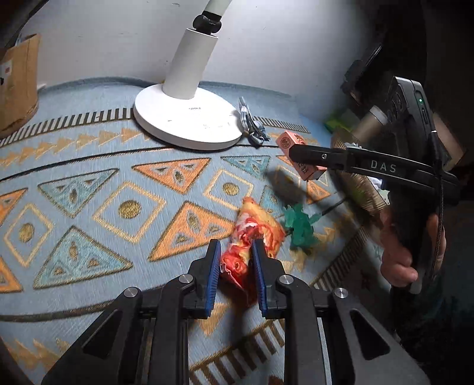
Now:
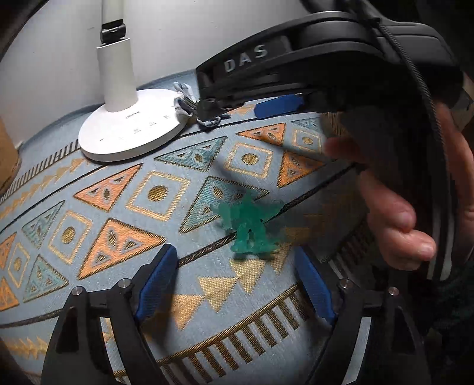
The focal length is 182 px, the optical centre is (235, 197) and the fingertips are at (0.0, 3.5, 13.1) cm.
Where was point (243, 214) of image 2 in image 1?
[298, 217]
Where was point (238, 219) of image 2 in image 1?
[296, 220]
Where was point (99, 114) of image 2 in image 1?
[155, 93]
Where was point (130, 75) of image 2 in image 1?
[203, 70]
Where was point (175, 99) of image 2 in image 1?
[242, 112]
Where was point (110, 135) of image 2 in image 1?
[177, 120]
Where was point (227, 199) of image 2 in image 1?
[280, 205]
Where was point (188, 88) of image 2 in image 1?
[247, 104]
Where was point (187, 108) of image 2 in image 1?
[248, 123]
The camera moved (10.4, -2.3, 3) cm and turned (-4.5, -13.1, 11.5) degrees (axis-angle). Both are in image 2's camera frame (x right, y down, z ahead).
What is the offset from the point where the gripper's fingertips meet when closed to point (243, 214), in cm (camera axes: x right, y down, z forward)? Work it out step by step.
Same point in image 1: (298, 217)
Lens distortion: small
Corrected for the turn = (298, 217) rotated by (4.5, 13.1, -11.5) degrees = (351, 185)
Disparity in x = 351 − 243 = 108 px
Pixels from centre = 351 − 235 = 116 px
Depth = (focal length × move right − pixels from centre × move ahead) ÷ disparity = (182 × 10.4 − 116 × 3) ÷ 108 = (1892.8 − 348) ÷ 108 = 1544.8 ÷ 108 = 14.3 cm
Right of the camera = (x − centre x) × depth ÷ focal length = (243 − 235) × 14.3 ÷ 182 = 0.6 cm
Down from the camera = (y − centre y) × depth ÷ focal length = (214 − 197) × 14.3 ÷ 182 = 1.3 cm
From the fingertips = (right, down, depth) − fingertips = (0.6, 1.3, 14.3) − (0.0, 3.5, 13.1) = (0.6, -2.2, 1.2) cm
Would closing now pinch that exact spot? no
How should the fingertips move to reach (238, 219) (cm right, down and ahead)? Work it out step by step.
Same point in image 1: (296, 220)
Lens distortion: small
Corrected for the turn = (296, 220) rotated by (4.5, 13.1, -11.5) degrees = (349, 189)
Disparity in x = 349 − 238 = 111 px
Pixels from centre = 349 − 235 = 114 px
Depth = (focal length × move right − pixels from centre × move ahead) ÷ disparity = (182 × 10.4 − 114 × 3) ÷ 111 = (1892.8 − 342) ÷ 111 = 1550.8 ÷ 111 = 14.0 cm
Right of the camera = (x − centre x) × depth ÷ focal length = (238 − 235) × 14.0 ÷ 182 = 0.2 cm
Down from the camera = (y − centre y) × depth ÷ focal length = (219 − 197) × 14.0 ÷ 182 = 1.7 cm
From the fingertips = (right, down, depth) − fingertips = (0.2, 1.7, 14.0) − (0.0, 3.5, 13.1) = (0.2, -1.8, 0.9) cm
Would closing now pinch that exact spot? maybe
